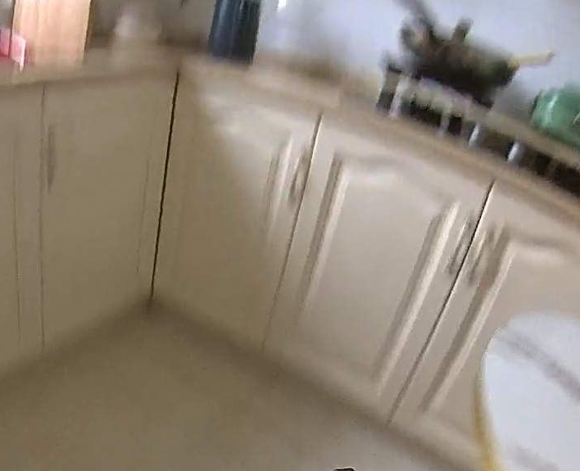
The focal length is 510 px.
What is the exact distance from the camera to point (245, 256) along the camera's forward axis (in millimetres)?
1510

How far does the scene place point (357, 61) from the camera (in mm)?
1780

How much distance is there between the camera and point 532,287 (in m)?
1.136

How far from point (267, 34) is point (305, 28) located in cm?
15.7

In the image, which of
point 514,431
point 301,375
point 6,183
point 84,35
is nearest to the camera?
point 514,431

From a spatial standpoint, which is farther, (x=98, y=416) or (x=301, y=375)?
(x=301, y=375)

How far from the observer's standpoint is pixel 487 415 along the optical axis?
1.529ft

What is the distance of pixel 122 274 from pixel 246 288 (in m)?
0.380

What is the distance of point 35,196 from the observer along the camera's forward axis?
110.0cm

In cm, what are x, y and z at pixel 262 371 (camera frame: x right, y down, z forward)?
(-8.0, 41.6, 159.7)

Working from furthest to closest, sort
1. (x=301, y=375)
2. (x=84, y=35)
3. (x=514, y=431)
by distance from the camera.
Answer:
1. (x=301, y=375)
2. (x=84, y=35)
3. (x=514, y=431)

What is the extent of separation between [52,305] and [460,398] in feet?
3.664

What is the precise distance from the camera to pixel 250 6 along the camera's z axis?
154.6 centimetres

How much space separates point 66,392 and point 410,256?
963 mm

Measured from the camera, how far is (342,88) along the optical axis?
154.8cm

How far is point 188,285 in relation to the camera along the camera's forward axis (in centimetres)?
165.3

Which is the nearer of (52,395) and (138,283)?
(52,395)

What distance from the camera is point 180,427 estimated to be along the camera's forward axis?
1.307 m

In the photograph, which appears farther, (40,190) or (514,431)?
(40,190)

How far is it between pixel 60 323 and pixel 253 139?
737 millimetres

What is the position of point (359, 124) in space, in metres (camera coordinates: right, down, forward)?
(0.171, -0.265, 1.240)

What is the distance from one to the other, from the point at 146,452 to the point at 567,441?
1034 mm

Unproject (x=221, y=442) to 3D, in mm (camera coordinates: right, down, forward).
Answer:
(-167, 538, 1301)
